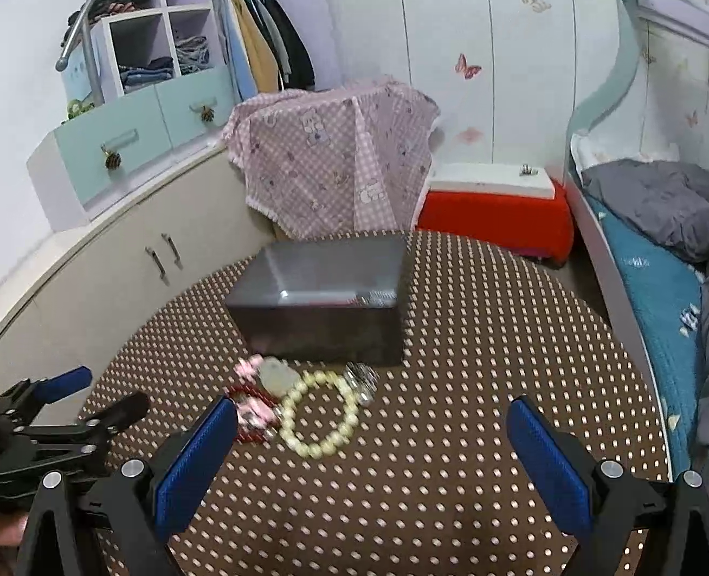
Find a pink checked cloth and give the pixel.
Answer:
(334, 157)

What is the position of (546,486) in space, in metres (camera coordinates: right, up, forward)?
(0.053, -0.055, 0.070)

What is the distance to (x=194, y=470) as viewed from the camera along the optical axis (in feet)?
0.24

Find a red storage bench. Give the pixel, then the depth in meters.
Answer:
(497, 206), 1.287 meters

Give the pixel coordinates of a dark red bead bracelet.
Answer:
[247,429]

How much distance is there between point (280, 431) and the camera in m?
0.23

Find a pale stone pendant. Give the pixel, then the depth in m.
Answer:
(277, 373), 0.273 m

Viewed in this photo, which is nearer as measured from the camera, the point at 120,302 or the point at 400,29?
the point at 120,302

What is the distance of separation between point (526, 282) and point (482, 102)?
1398 millimetres

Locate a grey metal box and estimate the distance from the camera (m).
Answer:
(323,298), 0.243 m

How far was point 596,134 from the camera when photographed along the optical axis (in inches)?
44.86

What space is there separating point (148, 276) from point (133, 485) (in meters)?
0.90

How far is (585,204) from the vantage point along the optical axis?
1.05 m

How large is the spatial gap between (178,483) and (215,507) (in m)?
0.17

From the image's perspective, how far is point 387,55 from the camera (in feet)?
4.33

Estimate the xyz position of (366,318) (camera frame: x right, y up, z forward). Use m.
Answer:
(0.009, -0.021, 0.238)

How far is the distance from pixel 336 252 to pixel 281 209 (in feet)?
3.15

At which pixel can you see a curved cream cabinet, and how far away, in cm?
[117,255], 69.5 cm

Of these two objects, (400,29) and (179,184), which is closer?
(179,184)

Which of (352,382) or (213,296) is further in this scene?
(213,296)

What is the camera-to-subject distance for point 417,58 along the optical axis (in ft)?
4.24

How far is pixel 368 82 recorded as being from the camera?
1.27 m

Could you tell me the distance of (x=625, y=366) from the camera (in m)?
0.21
